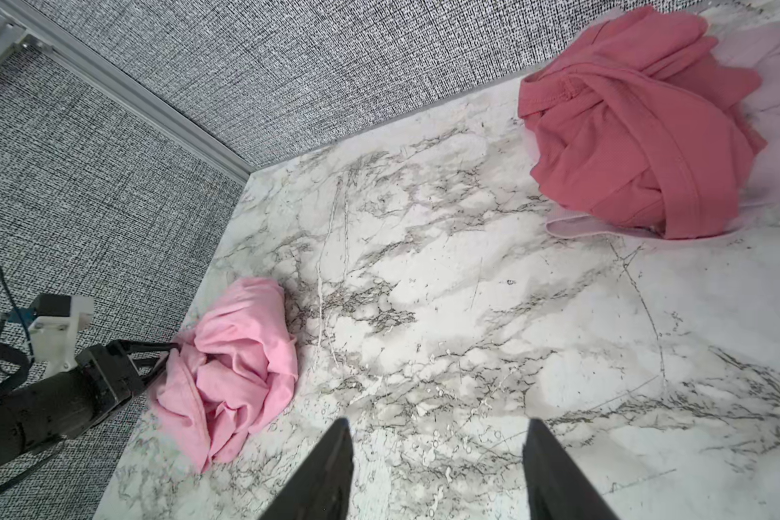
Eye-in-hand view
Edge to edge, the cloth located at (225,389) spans 7.9 inches.
